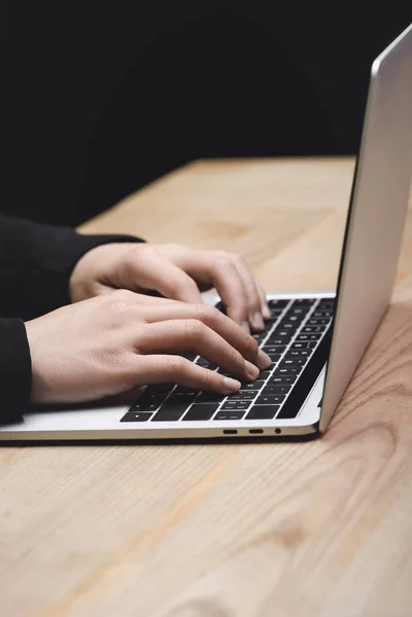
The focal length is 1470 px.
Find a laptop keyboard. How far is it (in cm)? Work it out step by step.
Position in the image: (261, 393)
Endpoints: (121, 420), (331, 321)
Size in the image = sqrt((331 - 121)**2 + (420 - 321)**2) = 232 px
Physical size ~ 17.0 cm
Distance from the camera = focal length * physical size / size in the image = 1470 * 17.0 / 232 = 107.7 cm
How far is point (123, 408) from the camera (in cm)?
105.7
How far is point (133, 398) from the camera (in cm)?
107.2
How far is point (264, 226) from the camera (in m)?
1.576
